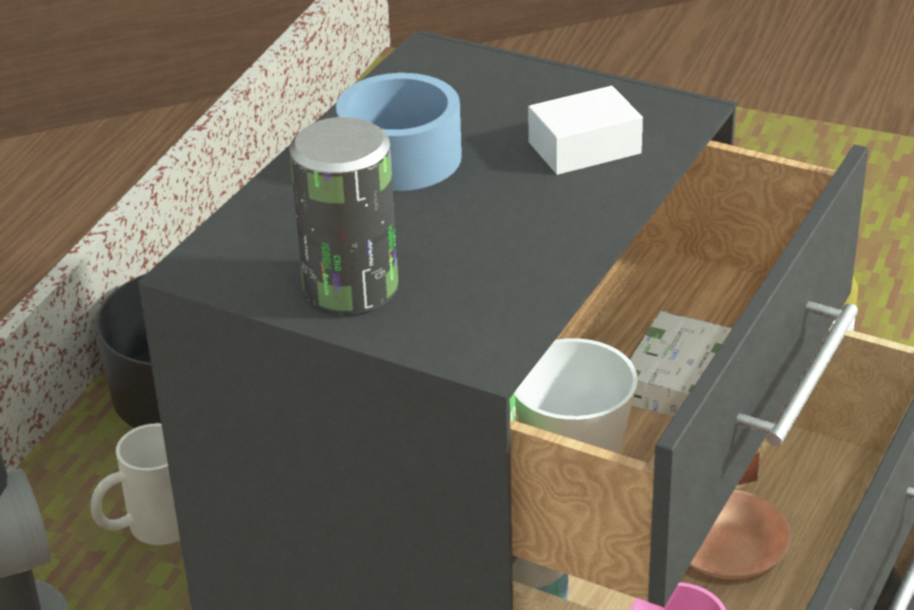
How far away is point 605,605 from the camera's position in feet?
4.718

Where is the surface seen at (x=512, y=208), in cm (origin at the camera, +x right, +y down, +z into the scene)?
(4.1, -7.1, 135.8)

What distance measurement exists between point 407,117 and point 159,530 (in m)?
0.514

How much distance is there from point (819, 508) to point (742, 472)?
0.708 ft

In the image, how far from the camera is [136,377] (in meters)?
1.818

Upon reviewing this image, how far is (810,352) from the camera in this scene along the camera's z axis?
143.0 cm

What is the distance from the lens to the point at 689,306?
1.498 meters

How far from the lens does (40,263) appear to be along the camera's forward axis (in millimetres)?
3547

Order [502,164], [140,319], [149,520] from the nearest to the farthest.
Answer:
[502,164] < [149,520] < [140,319]

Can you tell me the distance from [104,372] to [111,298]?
0.094m

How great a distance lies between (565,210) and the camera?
135.4cm

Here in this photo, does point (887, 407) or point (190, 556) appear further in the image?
point (887, 407)

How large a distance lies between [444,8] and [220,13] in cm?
51.1

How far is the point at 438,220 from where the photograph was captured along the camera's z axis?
1.348m

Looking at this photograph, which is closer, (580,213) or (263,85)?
(580,213)

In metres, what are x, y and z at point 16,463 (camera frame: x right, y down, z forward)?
(-0.437, 0.157, 1.827)

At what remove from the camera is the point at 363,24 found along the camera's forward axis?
7.909 ft
